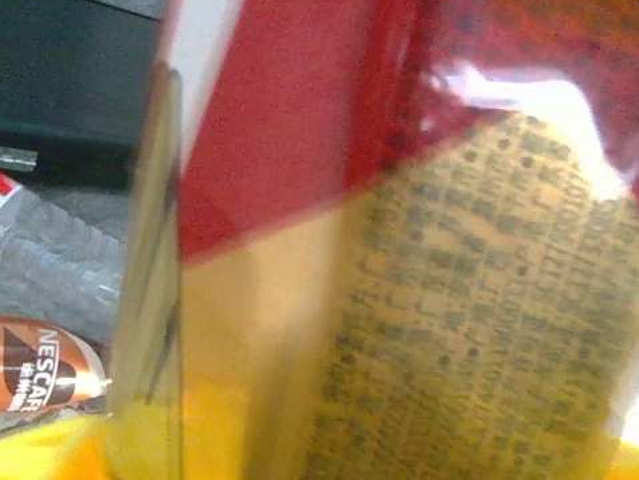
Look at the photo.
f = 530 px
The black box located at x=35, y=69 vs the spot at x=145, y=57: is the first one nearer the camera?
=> yes
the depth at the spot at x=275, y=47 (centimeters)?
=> 5.1 centimeters
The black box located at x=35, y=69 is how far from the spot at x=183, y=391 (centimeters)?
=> 44.8 centimeters
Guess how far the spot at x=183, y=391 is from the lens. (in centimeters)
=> 5.5 centimeters
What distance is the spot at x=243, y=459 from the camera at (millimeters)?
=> 55 millimeters
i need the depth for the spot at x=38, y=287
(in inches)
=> 15.0 inches
